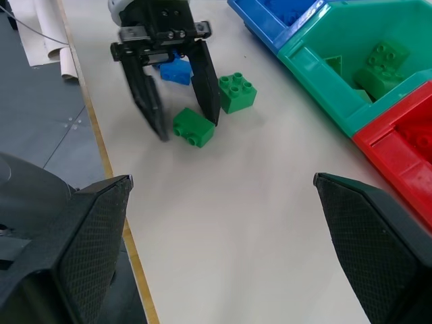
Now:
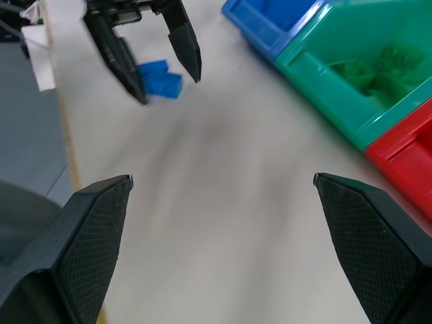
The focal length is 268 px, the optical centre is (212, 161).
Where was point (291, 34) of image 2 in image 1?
[293, 30]
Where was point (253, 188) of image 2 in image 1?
[256, 166]
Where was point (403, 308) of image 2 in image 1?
on the gripper
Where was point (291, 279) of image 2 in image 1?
[287, 239]
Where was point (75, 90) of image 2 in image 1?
[94, 73]
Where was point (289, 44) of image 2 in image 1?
[291, 38]
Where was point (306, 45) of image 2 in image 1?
[306, 40]
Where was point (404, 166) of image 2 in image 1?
[384, 151]
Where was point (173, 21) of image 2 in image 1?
moved
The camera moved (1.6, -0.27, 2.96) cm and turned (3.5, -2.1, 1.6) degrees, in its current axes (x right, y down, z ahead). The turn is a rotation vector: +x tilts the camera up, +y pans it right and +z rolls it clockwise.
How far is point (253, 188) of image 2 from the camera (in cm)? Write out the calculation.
Same point in image 1: (256, 166)
Lens distortion: small
Without the rotation = (256, 166) rotated by (-3.5, 2.1, -1.6) degrees = (267, 181)
Disparity in x = 267 - 253 = 14 px
Pixels from centre = 267 - 212 = 55 px
Depth = (focal length * move right - pixels from centre * move ahead) / disparity = (268 * 1.6 - 55 * 2.96) / 14 = (428.8 - 162.8) / 14 = 266 / 14 = 19.0 cm
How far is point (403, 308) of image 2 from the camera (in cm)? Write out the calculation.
Same point in image 1: it moves with the camera, so can't triangulate
Depth: about 5.9 cm
